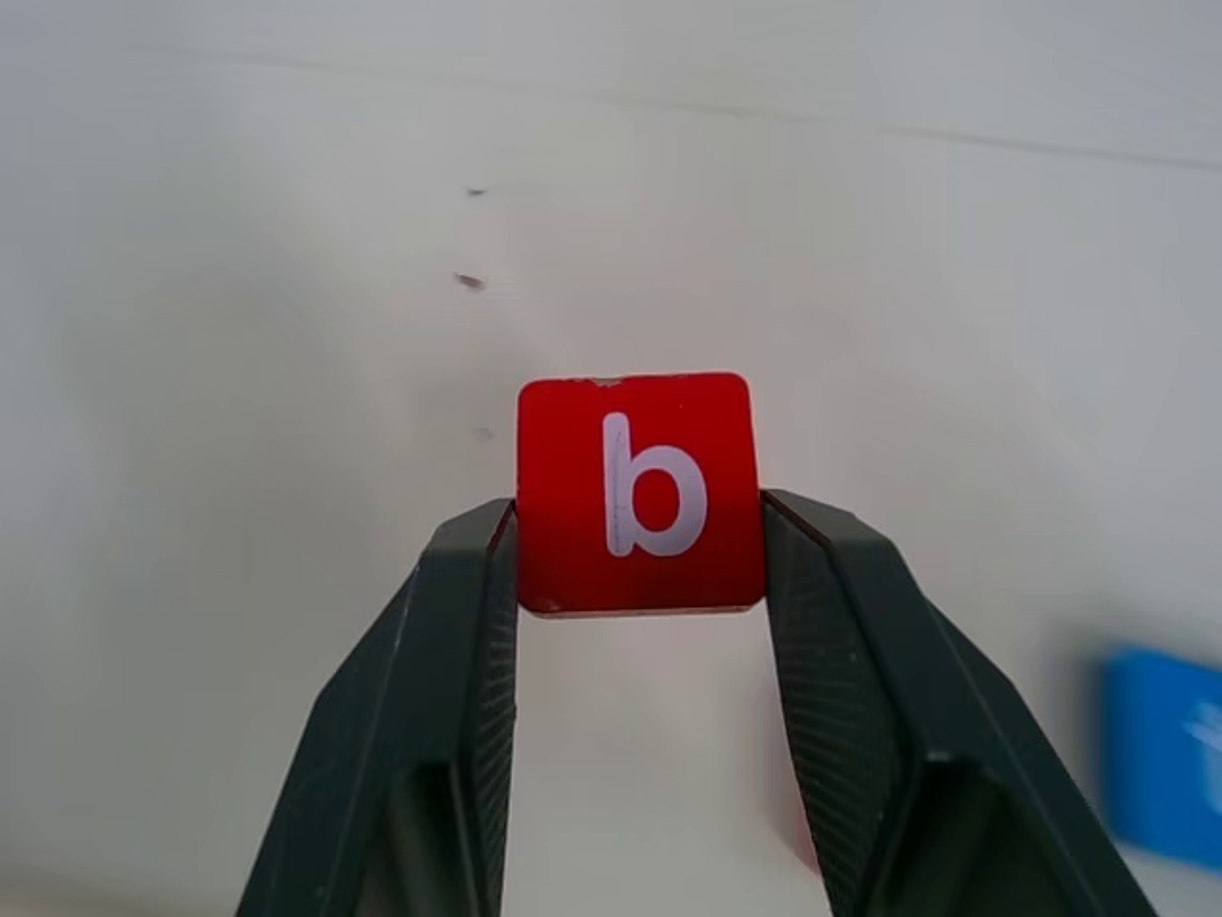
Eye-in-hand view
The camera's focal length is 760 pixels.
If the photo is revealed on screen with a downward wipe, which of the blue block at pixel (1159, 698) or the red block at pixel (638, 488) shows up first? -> the red block
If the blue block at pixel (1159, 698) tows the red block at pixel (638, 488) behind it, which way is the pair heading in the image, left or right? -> right
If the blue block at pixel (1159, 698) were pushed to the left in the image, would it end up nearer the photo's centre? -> yes
